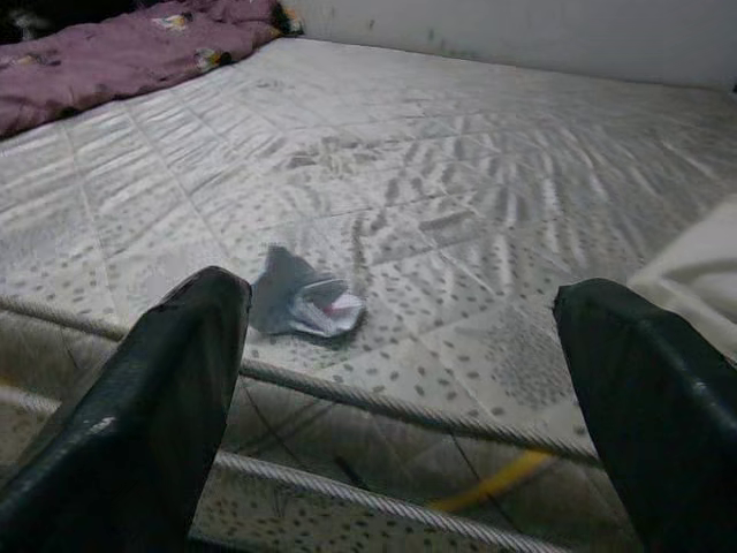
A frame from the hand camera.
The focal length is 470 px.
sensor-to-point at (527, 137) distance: 31.5 inches
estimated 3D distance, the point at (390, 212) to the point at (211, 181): 8.7 inches
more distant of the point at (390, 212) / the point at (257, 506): The point at (390, 212)
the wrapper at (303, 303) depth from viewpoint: 13.6 inches
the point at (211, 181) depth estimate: 22.1 inches
